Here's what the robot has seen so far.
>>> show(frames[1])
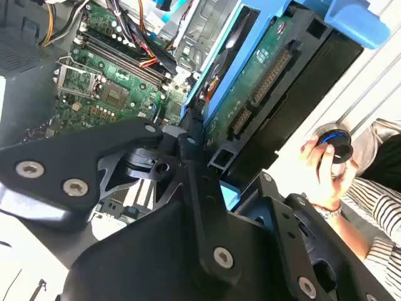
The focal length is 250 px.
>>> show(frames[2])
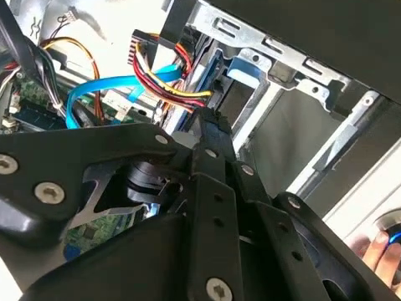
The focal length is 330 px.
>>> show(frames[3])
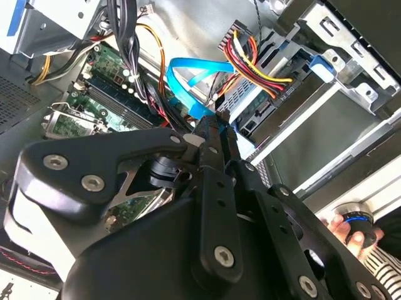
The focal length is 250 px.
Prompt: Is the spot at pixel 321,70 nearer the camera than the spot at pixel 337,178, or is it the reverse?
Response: spot at pixel 321,70

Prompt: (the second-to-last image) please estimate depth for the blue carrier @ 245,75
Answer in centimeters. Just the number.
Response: 16.6

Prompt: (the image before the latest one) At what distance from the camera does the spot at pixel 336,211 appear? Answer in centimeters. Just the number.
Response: 42.7

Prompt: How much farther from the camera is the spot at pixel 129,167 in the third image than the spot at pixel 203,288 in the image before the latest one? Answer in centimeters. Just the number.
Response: 3.0

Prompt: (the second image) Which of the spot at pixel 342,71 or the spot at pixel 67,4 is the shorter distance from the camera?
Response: spot at pixel 342,71

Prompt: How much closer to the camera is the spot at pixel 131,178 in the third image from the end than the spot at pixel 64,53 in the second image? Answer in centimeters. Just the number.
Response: 21.7

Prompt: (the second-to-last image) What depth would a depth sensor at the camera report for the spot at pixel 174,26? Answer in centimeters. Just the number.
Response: 14.9

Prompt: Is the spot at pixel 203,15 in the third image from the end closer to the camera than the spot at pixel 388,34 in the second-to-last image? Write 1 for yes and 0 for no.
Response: 0

